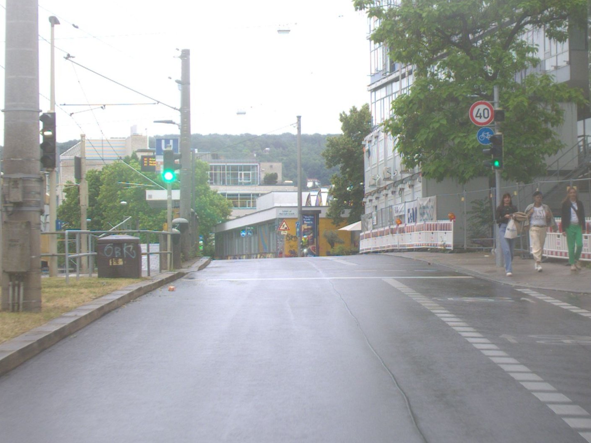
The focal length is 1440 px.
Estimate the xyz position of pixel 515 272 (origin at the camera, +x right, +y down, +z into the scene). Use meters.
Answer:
(4.70, 1.09, 30.72)

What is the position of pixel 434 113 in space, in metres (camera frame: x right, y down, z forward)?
(4.77, -3.68, 49.35)

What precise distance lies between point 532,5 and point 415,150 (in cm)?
774

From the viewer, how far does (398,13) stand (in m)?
50.3

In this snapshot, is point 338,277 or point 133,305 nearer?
point 133,305

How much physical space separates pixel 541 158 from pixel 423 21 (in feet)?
20.9

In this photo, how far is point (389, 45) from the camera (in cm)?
4974

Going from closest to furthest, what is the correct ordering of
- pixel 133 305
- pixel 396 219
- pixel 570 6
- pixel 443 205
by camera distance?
pixel 133 305 < pixel 570 6 < pixel 443 205 < pixel 396 219

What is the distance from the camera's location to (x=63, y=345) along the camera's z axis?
14493mm

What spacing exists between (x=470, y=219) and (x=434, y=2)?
9706 mm

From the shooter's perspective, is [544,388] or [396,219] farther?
[396,219]

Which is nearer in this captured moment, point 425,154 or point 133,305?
point 133,305

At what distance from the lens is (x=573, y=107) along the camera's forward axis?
4805 cm

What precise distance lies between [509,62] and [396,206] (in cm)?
1722

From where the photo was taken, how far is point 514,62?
164ft

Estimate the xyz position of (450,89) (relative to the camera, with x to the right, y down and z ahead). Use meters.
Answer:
(5.32, -4.51, 49.41)

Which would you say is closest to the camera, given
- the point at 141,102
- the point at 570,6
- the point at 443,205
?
the point at 141,102

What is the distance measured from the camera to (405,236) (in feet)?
199

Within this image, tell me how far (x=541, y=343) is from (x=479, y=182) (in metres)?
38.5

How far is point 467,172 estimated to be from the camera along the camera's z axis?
168 feet

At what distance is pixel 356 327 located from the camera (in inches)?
700

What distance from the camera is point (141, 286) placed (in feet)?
76.2

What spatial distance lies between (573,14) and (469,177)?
26.4 ft
